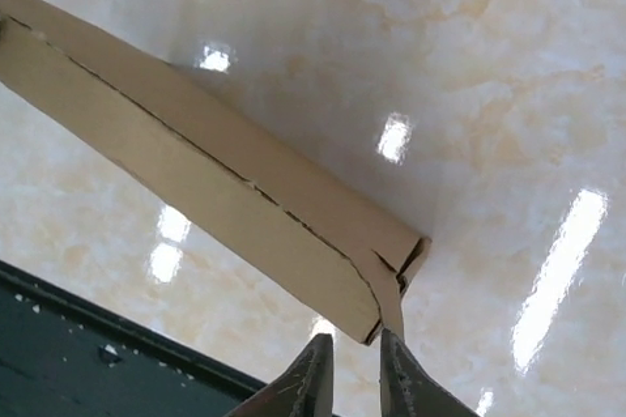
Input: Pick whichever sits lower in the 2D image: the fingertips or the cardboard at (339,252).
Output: The fingertips are lower in the 2D image.
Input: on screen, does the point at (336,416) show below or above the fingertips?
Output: In the photo, the point at (336,416) is below the fingertips.
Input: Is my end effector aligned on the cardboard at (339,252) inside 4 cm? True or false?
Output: True.
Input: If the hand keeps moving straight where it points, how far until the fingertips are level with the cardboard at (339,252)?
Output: 4.7 cm or so.
